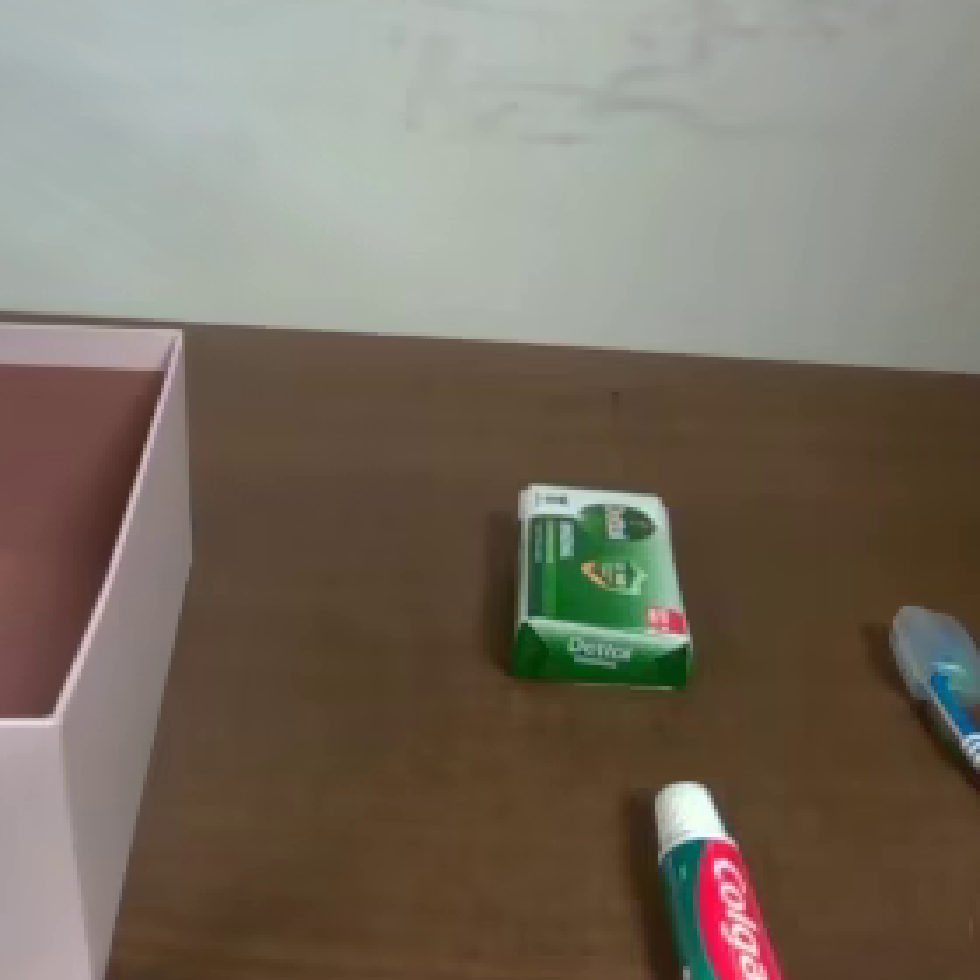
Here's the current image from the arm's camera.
the green carton - width = 0.05 m
distance from camera to the green carton = 0.38 m
